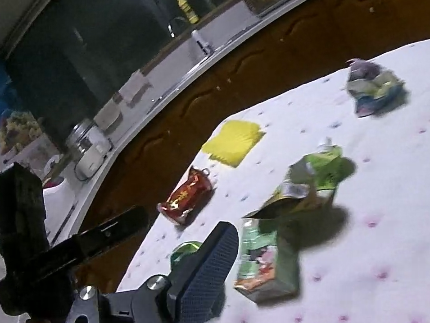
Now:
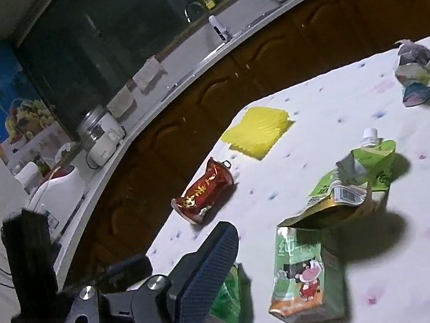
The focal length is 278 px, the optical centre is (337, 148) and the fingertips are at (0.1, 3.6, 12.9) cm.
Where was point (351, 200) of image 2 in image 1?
[296, 194]
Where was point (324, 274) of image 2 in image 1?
[278, 255]
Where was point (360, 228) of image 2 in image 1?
[310, 220]
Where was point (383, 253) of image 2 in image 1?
[328, 240]
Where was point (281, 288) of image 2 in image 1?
[244, 268]
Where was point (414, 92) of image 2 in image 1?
[364, 104]
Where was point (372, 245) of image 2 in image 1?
[320, 234]
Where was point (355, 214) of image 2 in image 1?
[299, 206]
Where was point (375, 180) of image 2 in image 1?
[323, 180]
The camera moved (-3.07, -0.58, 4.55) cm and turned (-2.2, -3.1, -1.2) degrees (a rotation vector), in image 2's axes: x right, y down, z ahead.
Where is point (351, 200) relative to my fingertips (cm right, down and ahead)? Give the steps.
Same point in image 1: (296, 194)
Lens distortion: small
Corrected for the turn = (296, 194) rotated by (2.2, 3.1, 1.2) degrees = (311, 182)
Parallax in x = 311 − 351 = -40 px
Pixels from centre = 311 − 337 = -26 px
Depth = (focal length × move right − pixels from centre × move ahead) / parallax = (278 × (-3.07) − (-26) × 4.55) / (-40) = (-853.46 − (-118.3)) / (-40) = -735.16 / (-40) = 18.4 cm
Right of the camera = (x − centre x) × depth / focal length = (351 − 337) × 18.4 / 278 = 0.9 cm
Down from the camera = (y − centre y) × depth / focal length = (200 − 148) × 18.4 / 278 = 3.4 cm
From the fingertips = (right, down, depth) − fingertips = (0.9, 3.4, 18.4) − (0.1, 3.6, 12.9) = (0.8, -0.2, 5.5) cm
Between the fingers? no
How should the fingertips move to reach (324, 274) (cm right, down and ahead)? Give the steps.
Same point in image 1: (278, 255)
Lens distortion: too large to triangulate
Estimated depth ≈ 17.4 cm
Right of the camera ≈ -0.9 cm
Down from the camera ≈ 8.5 cm
From the fingertips = (right, down, depth) − fingertips = (-0.9, 8.5, 17.4) − (0.1, 3.6, 12.9) = (-1.0, 4.9, 4.5) cm
Between the fingers? no
